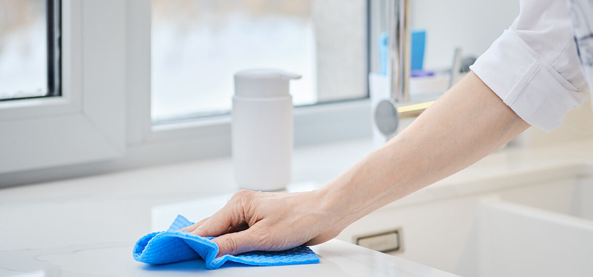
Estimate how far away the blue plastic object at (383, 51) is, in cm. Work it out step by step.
Edges: (378, 52), (425, 52)
True span ≈ 6.3 cm
Span in the image = 425 - 378 = 47 px
Focal length ≈ 1280 px
Distance from the camera = focal length · true span / span in the image = 1280 · 6.3 / 47 = 171.6 cm
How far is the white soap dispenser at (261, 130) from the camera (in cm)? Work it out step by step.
Edges: (268, 69), (257, 190)
True span ≈ 14.1 cm
Span in the image = √((268 - 257)² + (190 - 69)²) = 121 px
Distance from the camera = focal length · true span / span in the image = 1280 · 14.1 / 121 = 149.2 cm
